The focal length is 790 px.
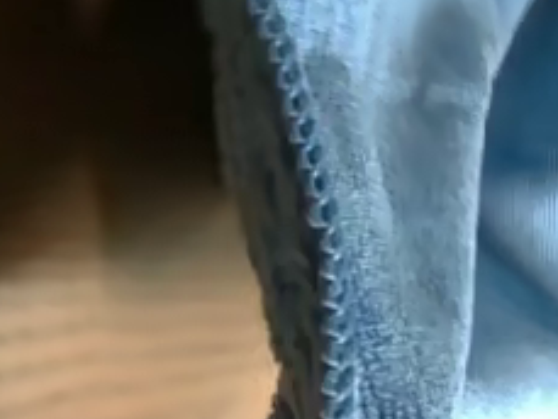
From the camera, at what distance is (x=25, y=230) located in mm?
121

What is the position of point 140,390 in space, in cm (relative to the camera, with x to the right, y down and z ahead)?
(-3.4, 4.4, 19.0)

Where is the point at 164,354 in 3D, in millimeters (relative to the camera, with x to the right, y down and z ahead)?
(-28, 36, 192)

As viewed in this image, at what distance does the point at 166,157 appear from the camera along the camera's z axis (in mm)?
149

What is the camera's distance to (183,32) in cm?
13.5

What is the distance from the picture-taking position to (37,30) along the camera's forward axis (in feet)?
0.342

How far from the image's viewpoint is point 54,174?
0.397ft

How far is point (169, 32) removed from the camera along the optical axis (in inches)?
5.17

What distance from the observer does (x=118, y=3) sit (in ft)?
0.381

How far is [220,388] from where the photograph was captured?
0.244m

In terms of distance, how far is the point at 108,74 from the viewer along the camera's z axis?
0.122 metres

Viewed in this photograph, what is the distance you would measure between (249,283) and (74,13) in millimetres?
124

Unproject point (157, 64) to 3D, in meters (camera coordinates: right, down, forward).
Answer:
(-0.020, -0.023, 0.132)
